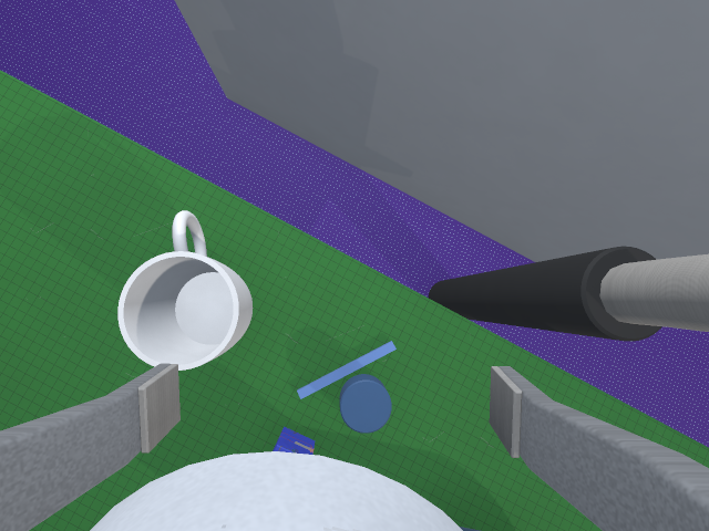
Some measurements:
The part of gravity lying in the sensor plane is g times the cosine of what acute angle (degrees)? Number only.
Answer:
84
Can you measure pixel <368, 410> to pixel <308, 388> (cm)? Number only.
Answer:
6
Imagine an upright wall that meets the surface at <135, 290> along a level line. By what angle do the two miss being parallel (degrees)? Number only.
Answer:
1
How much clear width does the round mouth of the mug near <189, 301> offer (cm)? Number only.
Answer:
8
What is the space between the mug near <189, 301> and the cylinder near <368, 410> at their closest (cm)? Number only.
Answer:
10
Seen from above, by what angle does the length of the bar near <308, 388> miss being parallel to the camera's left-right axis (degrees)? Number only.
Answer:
27
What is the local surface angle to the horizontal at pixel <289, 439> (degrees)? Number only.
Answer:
90
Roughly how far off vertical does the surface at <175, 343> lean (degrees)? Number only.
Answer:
6
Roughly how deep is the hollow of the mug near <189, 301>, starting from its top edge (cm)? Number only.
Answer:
8
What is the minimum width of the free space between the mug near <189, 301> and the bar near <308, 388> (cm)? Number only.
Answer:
7
